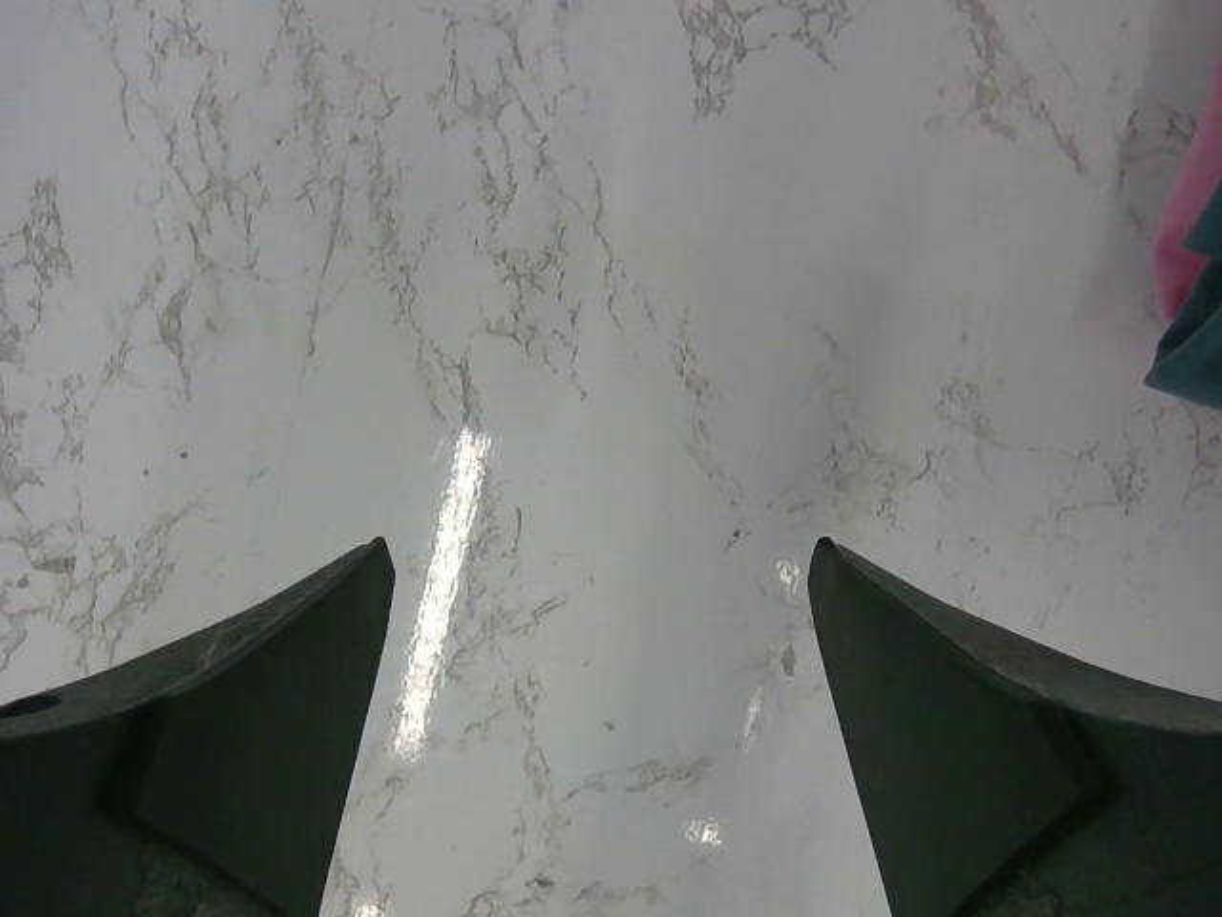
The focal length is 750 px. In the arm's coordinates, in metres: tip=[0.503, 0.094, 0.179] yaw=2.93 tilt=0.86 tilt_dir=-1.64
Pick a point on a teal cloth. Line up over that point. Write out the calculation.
Teal cloth: at (1186, 371)
Spot straight below the gripper: (668, 504)
Gap right in the image ≈ 0.155 m
Gap up in the image ≈ 0.045 m
Image right, in the arm's axes = (cos(yaw), sin(yaw)) = (cos(2.93), sin(2.93)) = (-0.978, 0.210)
Image up, in the arm's axes = (-sin(yaw), cos(yaw)) = (-0.210, -0.978)
Move = gap right · image right + gap up · image up = 0.155 · (-0.978, 0.210) + 0.045 · (-0.210, -0.978) = (-0.161, -0.011) m
Target = tip + move = (0.503, 0.094) + (-0.161, -0.011) = (0.342, 0.083) m
Distance to move = √((-0.161)² + (-0.011)²) = 0.161 m
Lined up to begin with (within 0.02 m)? 0.161 ≥ 0.02, so no
